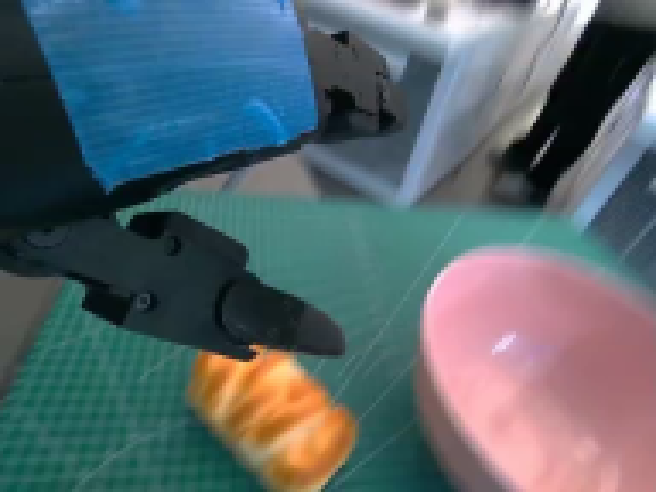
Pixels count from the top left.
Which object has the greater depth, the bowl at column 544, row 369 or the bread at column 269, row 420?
bowl
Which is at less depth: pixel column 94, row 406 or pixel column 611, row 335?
pixel column 94, row 406
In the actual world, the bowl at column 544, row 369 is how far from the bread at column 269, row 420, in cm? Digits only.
21.9
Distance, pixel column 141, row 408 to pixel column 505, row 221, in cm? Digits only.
45.6
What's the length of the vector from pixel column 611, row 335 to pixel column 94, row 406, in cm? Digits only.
36.1
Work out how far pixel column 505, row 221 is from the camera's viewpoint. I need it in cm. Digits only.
51.5
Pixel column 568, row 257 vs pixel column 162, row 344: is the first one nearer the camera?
no
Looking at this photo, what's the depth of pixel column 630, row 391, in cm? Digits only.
28.1
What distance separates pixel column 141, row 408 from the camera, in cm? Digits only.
25.7
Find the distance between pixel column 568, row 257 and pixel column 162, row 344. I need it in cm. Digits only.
45.6
